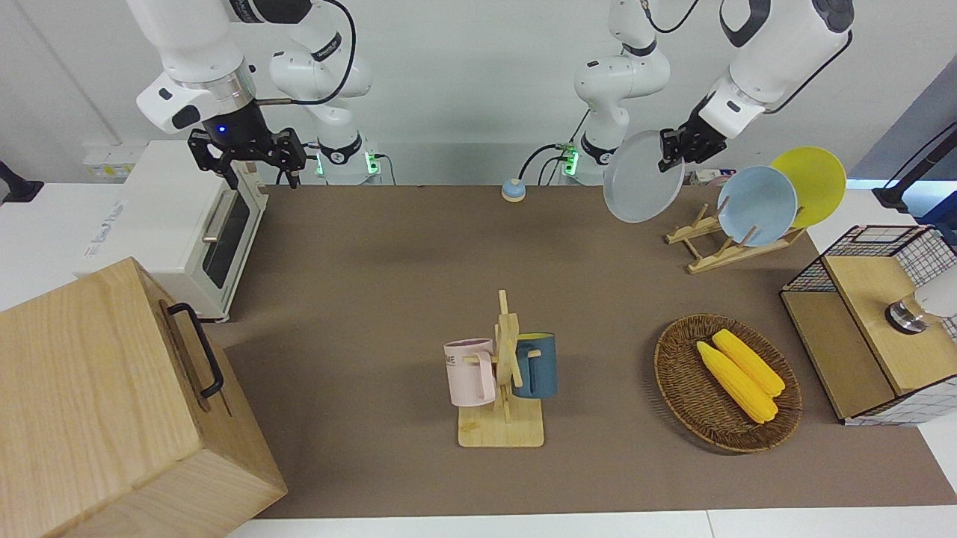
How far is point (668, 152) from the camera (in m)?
0.822
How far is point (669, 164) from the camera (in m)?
0.860
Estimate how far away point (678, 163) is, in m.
0.860
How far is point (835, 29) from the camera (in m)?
0.569
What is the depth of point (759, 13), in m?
0.619
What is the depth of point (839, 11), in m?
0.565
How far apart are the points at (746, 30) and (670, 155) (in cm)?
23.0
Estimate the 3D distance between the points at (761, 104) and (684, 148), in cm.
14.7
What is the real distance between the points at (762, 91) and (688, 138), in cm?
14.4
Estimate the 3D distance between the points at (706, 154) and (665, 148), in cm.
9.1
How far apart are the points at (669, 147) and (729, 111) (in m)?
0.139
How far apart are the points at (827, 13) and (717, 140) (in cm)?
22.4
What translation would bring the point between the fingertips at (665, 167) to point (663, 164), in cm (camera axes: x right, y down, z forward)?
-1.2, -0.2, -2.3
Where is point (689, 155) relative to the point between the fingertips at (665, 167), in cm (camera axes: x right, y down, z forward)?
2.5, -1.1, -5.1
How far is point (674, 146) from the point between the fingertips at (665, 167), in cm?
5.9
